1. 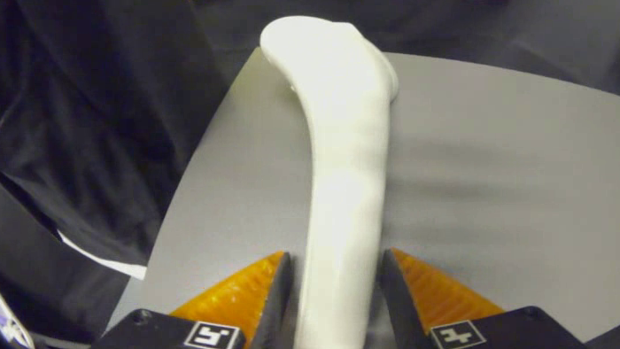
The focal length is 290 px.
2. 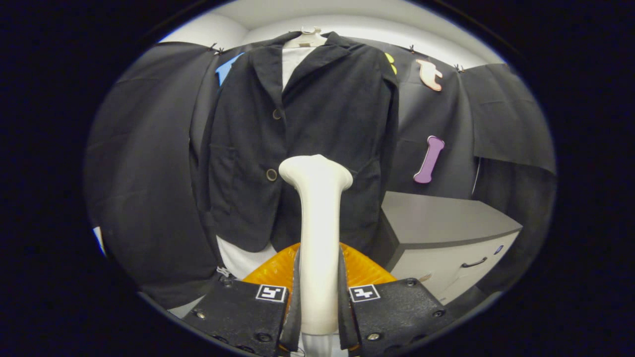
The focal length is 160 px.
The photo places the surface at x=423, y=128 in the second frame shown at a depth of 0.558 m.
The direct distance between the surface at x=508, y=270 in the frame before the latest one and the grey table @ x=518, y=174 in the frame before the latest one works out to 0.065 m.
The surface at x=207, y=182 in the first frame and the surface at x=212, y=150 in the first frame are 0.026 m apart.
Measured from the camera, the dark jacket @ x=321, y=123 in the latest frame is 0.221 m away.
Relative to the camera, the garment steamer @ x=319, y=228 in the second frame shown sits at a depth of 0.115 m.
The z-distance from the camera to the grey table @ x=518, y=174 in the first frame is 0.134 m.
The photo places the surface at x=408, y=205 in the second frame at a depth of 0.303 m.
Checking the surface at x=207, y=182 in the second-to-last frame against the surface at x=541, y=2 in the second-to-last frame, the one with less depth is the surface at x=207, y=182 in the second-to-last frame.
